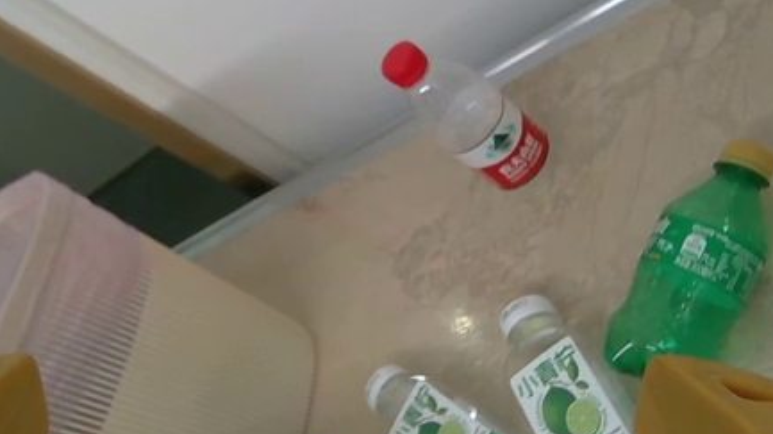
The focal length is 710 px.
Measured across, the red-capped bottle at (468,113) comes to 5.7 cm.
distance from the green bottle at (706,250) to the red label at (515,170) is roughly 17.5 cm
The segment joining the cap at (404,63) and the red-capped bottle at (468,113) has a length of 6.8 cm.
